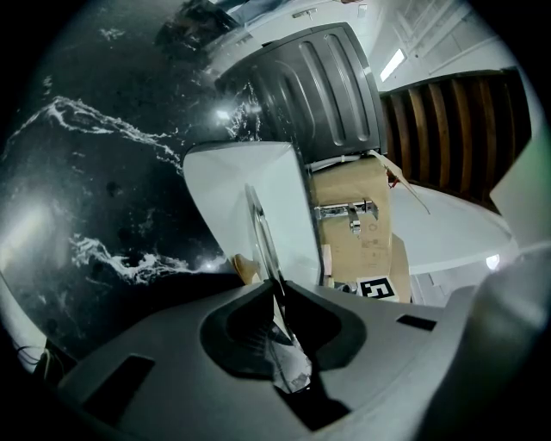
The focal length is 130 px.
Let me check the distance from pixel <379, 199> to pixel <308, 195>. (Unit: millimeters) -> 238 mm
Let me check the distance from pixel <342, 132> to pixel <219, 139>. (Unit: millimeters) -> 507 mm
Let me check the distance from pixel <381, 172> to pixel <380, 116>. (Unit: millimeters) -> 218 mm
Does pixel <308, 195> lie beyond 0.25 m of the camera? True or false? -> true
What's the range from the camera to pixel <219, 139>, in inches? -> 3.1 in
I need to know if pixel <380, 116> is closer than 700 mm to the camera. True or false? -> true
